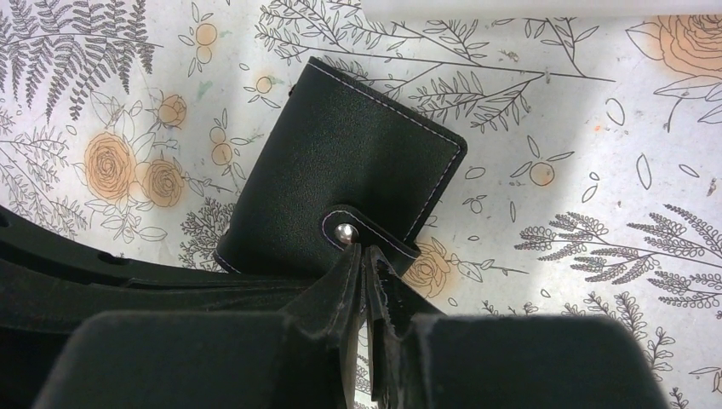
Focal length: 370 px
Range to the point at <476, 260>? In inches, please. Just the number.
6.1

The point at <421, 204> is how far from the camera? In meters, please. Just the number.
0.148

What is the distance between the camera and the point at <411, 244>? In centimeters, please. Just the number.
15.3

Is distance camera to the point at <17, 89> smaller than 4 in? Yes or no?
no

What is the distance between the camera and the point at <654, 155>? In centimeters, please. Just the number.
13.3

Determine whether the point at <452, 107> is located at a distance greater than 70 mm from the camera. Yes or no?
yes

